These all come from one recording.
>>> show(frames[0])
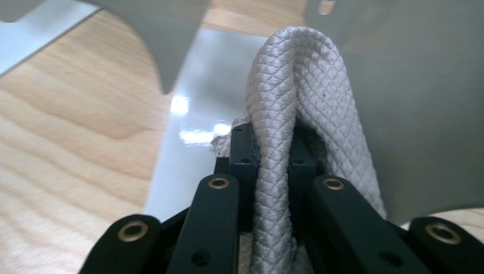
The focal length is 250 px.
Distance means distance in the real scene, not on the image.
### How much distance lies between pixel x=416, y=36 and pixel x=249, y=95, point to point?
Estimated: 14.1 centimetres.

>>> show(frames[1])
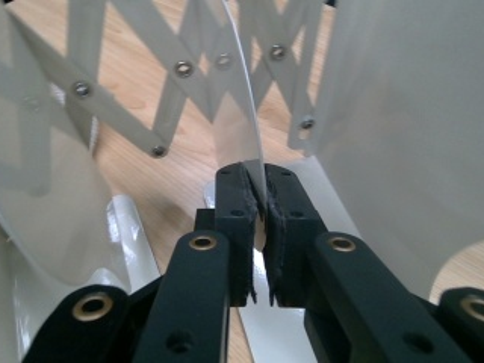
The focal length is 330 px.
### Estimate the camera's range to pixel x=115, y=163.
Close to 24.5 centimetres.

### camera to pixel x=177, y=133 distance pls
Somewhere near 26.1 centimetres.

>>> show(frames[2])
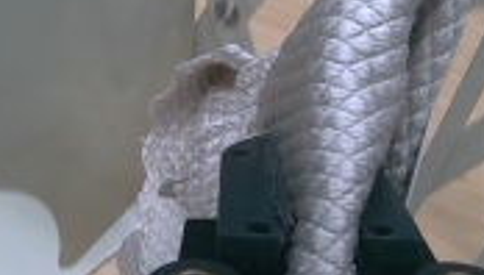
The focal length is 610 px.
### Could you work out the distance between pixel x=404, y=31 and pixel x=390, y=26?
~0.3 centimetres

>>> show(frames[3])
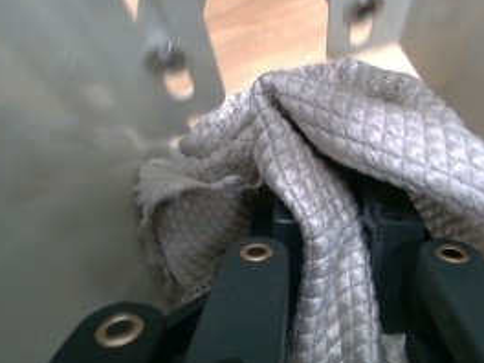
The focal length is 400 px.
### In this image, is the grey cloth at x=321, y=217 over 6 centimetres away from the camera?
Yes.

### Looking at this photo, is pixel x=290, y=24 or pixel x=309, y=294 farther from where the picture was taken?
Pixel x=290, y=24 lies farther out.

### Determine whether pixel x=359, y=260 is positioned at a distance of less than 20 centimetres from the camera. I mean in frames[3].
Yes.

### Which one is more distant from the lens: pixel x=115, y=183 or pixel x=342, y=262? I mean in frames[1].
Pixel x=115, y=183 is the farther one.

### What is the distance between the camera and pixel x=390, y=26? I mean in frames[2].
Somewhere near 9.2 centimetres.

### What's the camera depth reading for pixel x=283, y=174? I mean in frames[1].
Around 10.0 centimetres.

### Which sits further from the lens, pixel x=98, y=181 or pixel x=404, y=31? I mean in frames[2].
The farther one is pixel x=98, y=181.

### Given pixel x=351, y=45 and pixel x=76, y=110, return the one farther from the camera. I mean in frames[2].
I'd go with pixel x=76, y=110.

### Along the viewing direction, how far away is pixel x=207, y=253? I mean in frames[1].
6.7 centimetres.

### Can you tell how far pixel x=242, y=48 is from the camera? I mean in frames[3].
Close to 14.7 centimetres.

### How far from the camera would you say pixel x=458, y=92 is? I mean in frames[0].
14.6 centimetres, roughly.

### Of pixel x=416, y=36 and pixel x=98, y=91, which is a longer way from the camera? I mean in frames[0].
Pixel x=416, y=36, by depth.

